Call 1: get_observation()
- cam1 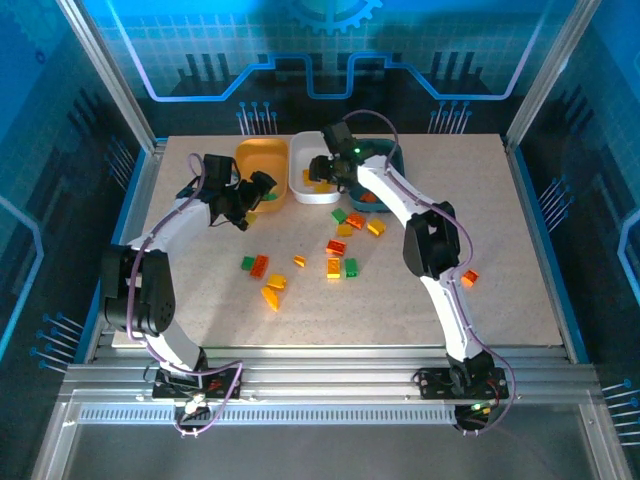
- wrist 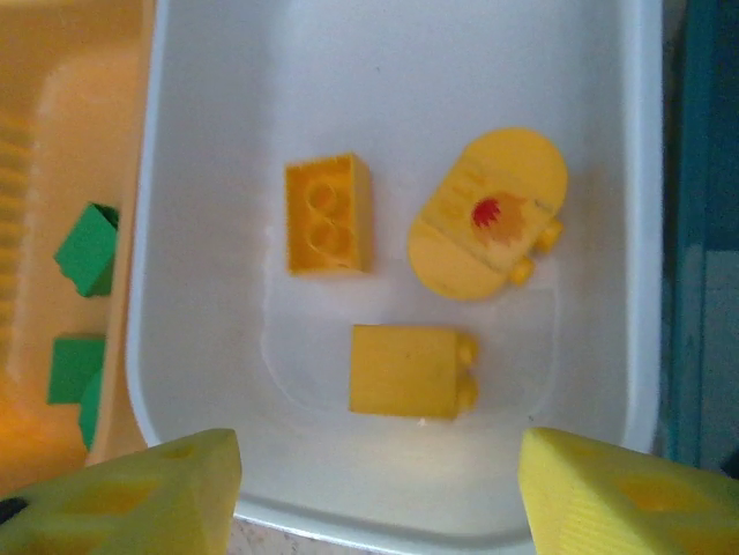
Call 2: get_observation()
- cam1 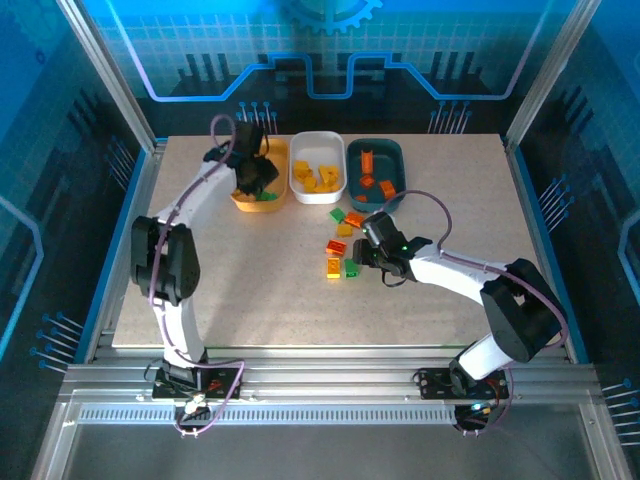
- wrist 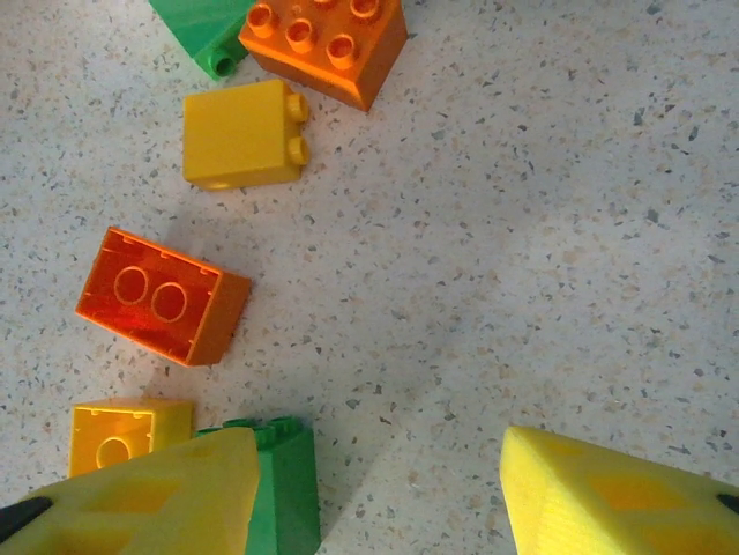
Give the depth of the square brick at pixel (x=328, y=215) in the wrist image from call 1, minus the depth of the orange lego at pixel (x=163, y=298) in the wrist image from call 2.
3.3 centimeters
